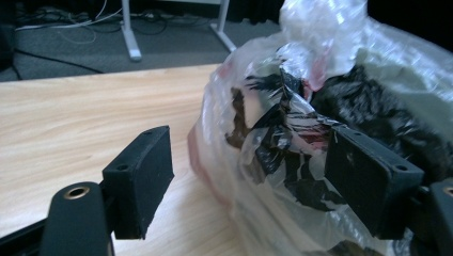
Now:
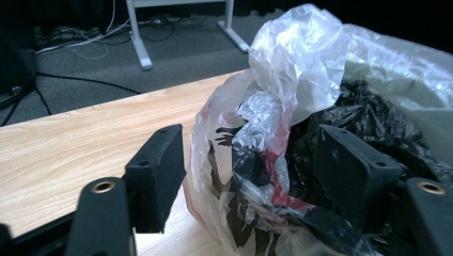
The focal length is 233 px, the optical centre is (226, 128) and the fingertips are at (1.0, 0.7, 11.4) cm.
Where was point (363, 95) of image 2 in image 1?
[361, 76]
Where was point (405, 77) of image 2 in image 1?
[397, 64]
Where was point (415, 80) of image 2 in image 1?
[404, 67]
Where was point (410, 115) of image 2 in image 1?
[400, 96]
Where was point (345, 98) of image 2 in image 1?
[345, 78]
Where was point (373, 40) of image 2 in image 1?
[374, 27]
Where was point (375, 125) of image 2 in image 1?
[370, 102]
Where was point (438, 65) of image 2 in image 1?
[427, 55]
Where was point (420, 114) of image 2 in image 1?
[407, 95]
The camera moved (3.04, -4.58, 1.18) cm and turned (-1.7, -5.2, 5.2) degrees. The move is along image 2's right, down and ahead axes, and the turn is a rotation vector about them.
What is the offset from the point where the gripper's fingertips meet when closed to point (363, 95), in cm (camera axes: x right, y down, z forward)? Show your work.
Match in image 1: (361, 76)
Lens distortion: small
With the camera's turn undone = (361, 76) rotated by (1.7, 5.2, -5.2) degrees = (386, 51)
Shift in y = 51 − 95 = -44 px
Pixels from centre = 51 − 128 = -77 px
Depth = (focal length × move down − pixels from centre × move ahead) / shift = (233 × (-4.58) − (-77) × 1.18) / (-44) = (-1067.14 − (-90.86)) / (-44) = -976.28 / (-44) = 22.2 cm
Right of the camera ≈ 13.2 cm
Down from the camera ≈ -3.2 cm
From the fingertips = (right, down, depth) − fingertips = (13.2, -3.2, 22.2) − (1.0, 0.7, 11.4) = (12.2, -3.9, 10.8) cm
Would closing now pinch that exact spot? no
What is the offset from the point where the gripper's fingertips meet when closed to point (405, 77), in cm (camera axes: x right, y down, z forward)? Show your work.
Match in image 1: (397, 64)
Lens distortion: small
With the camera's turn undone = (397, 64) rotated by (1.7, 5.2, -5.2) degrees = (426, 34)
Shift in y = 34 − 77 = -43 px
Pixels from centre = 34 − 128 = -94 px
Depth = (focal length × move down − pixels from centre × move ahead) / shift = (233 × (-4.58) − (-94) × 1.18) / (-43) = (-1067.14 − (-110.92)) / (-43) = -956.22 / (-43) = 22.2 cm
Right of the camera ≈ 17.2 cm
Down from the camera ≈ -5.0 cm
From the fingertips = (right, down, depth) − fingertips = (17.2, -5.0, 22.2) − (1.0, 0.7, 11.4) = (16.2, -5.7, 10.8) cm
Would closing now pinch that exact spot? no
